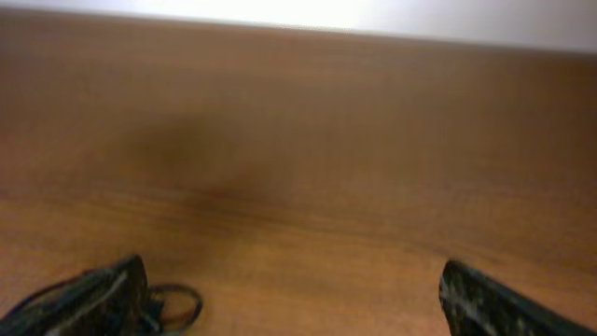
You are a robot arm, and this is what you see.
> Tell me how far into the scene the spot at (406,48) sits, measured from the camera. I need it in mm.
545 millimetres, roughly.
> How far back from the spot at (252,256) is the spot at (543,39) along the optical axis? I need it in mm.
I'd say 207 millimetres.
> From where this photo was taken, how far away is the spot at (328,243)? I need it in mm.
Roughly 333 millimetres from the viewpoint.
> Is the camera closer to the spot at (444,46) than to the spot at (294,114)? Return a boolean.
False
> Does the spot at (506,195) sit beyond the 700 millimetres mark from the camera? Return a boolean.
False
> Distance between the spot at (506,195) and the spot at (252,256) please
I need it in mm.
About 315 millimetres, straight-line.
